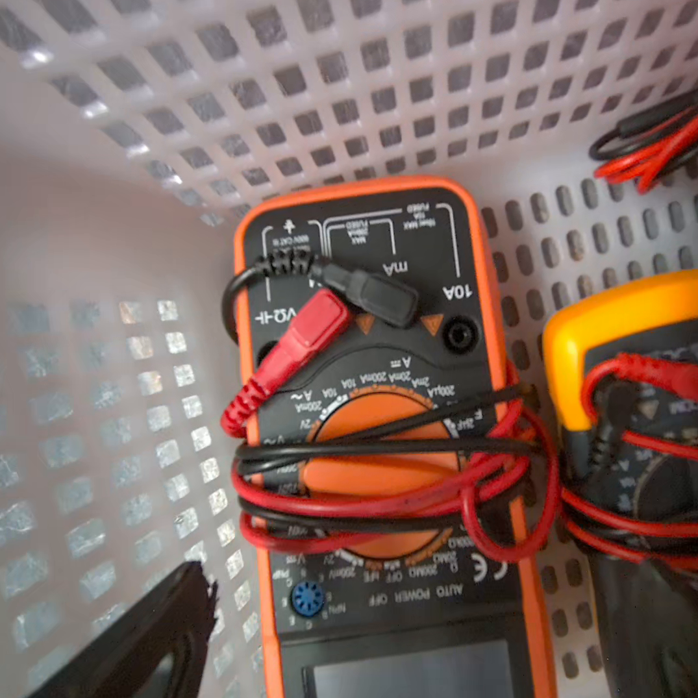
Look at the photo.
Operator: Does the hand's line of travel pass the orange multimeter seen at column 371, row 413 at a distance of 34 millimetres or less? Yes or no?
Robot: yes
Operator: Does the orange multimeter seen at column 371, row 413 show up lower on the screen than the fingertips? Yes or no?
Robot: no
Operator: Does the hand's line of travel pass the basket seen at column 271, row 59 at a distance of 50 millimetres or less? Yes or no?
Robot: no
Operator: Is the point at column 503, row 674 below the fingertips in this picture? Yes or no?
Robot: yes
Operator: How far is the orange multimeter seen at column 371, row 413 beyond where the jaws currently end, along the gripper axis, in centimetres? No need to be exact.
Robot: 3 centimetres
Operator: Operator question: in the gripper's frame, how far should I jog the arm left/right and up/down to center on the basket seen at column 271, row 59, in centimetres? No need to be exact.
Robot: left by 3 centimetres / up by 10 centimetres
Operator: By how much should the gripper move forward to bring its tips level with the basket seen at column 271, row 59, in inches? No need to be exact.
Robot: 2 inches
